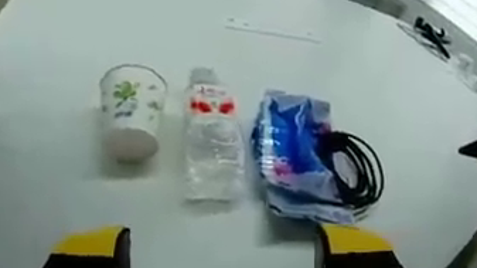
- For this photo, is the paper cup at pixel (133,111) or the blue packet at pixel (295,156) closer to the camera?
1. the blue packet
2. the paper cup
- 2
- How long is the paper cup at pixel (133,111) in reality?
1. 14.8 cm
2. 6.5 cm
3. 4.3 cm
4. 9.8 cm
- 4
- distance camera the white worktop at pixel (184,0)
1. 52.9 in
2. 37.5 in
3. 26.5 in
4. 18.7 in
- 3
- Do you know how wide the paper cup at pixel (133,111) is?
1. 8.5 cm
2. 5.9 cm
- 2
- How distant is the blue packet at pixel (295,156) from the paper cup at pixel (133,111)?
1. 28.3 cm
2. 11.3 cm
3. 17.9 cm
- 3
